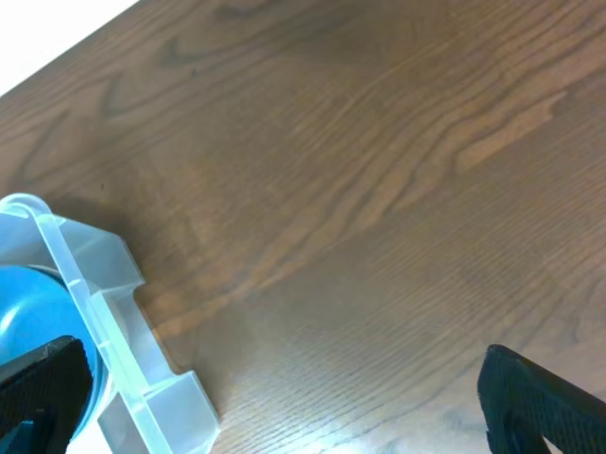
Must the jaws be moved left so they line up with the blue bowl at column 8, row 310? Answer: Yes
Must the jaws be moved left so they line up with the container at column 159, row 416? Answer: Yes
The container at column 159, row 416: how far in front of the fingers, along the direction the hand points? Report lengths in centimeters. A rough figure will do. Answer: Around 15 cm
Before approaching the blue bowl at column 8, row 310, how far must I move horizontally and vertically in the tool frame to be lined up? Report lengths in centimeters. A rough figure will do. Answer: Left: 26 cm, down: 16 cm
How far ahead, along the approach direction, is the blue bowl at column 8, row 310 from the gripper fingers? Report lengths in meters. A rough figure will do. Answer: Around 0.24 m
